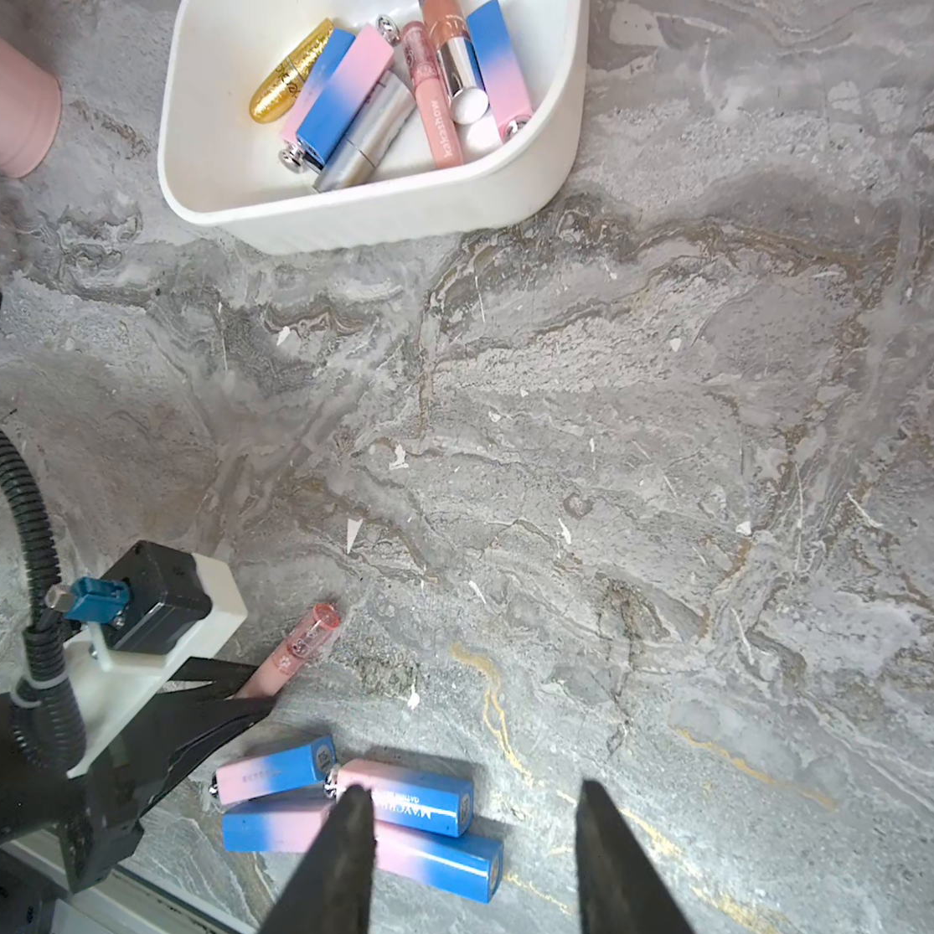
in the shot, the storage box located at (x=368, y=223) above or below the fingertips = above
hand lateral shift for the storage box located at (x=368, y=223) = 6.1 cm left
